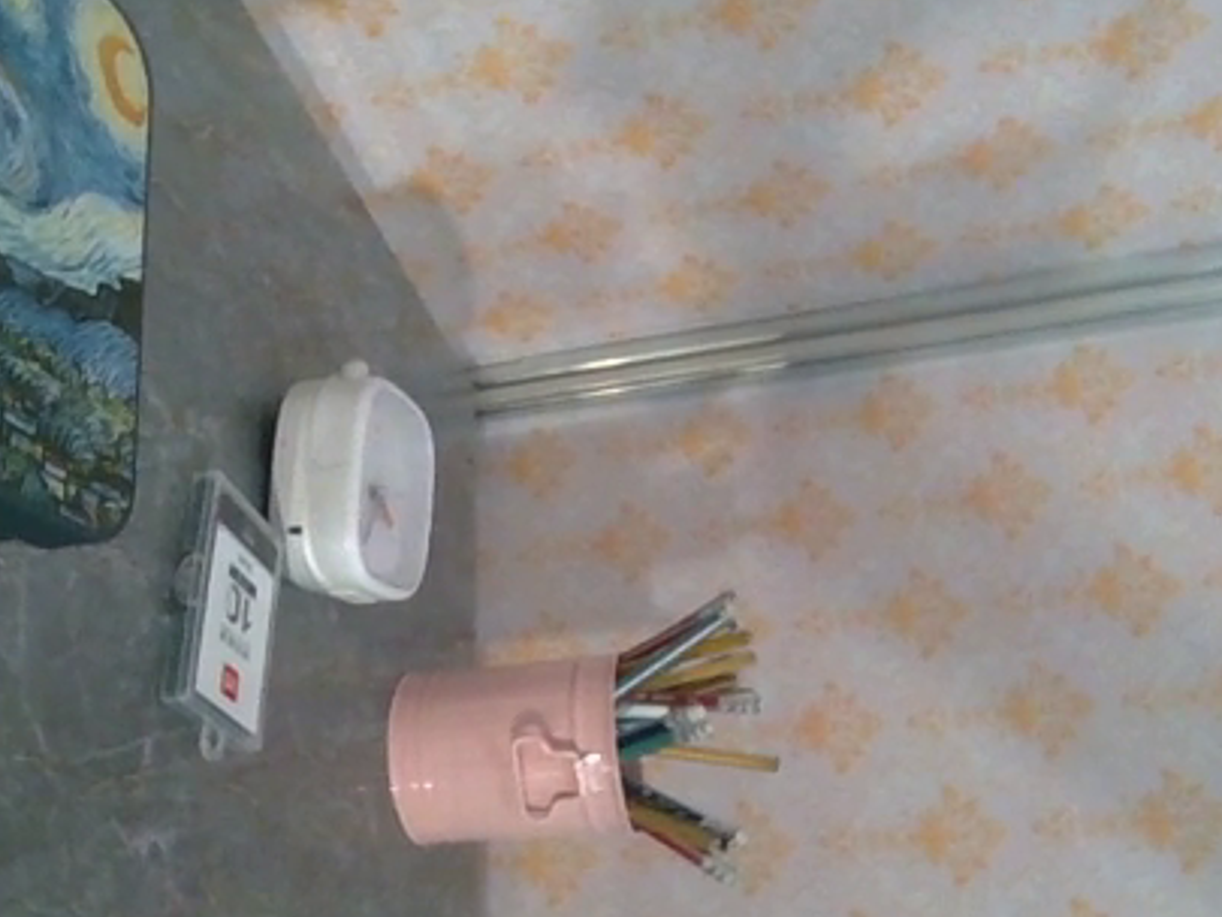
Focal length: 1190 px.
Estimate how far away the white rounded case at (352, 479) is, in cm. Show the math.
Real span ≈ 9.7 cm
Edges: (343, 597), (361, 363)
Span in the image = √((361 − 343)² + (597 − 363)²) = 235 px
Depth = focal length × real span / span in the image = 1190 × 9.7 / 235 = 49.1 cm
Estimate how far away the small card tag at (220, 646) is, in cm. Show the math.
Real span ≈ 9.5 cm
Edges: (209, 746), (238, 492)
Span in the image = √((238 − 209)² + (746 − 492)²) = 256 px
Depth = focal length × real span / span in the image = 1190 × 9.5 / 256 = 44.2 cm
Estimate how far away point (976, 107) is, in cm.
64.1
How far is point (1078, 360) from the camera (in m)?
0.781
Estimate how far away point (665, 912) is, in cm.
73.6
